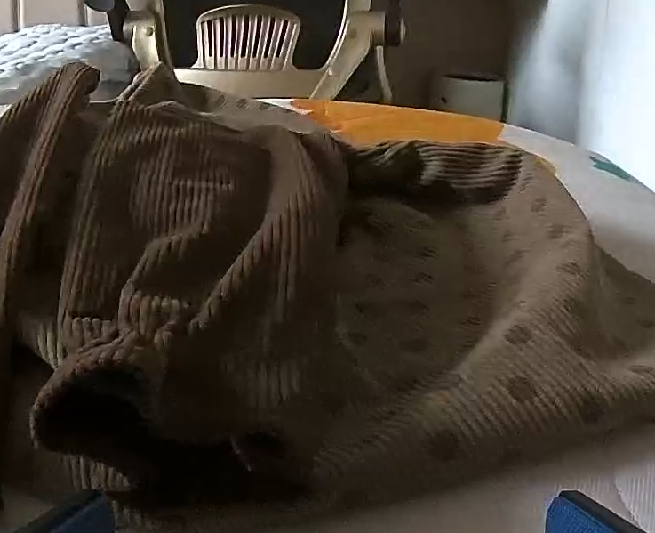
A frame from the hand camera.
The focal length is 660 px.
Looking through the camera, the brown garment at (x=178, y=281) is about 23.5 cm away.
Looking through the camera, pixel (x=582, y=403) is about 20.8 cm away.
Looking through the camera, pixel (x=360, y=402) is about 22.8 cm away.
Looking through the camera, pixel (x=545, y=171) is about 34.6 cm away.
Looking through the camera, pixel (x=211, y=252) is about 25.6 cm away.
Looking through the camera, pixel (x=35, y=297) is about 23.5 cm away.
From the look of it, pixel (x=91, y=42) is 117.0 cm from the camera.
